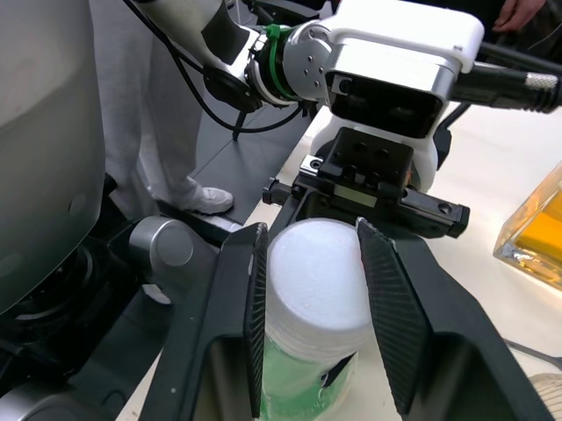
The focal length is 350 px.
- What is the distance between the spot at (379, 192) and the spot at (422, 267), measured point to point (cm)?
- 7.7 centimetres
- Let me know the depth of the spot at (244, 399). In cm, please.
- 6.6 centimetres
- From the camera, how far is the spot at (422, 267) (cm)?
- 6.9 centimetres
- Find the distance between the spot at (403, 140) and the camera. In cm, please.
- 15.3 centimetres
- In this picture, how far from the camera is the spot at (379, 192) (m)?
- 0.143 metres
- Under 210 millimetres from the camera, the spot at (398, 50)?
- yes
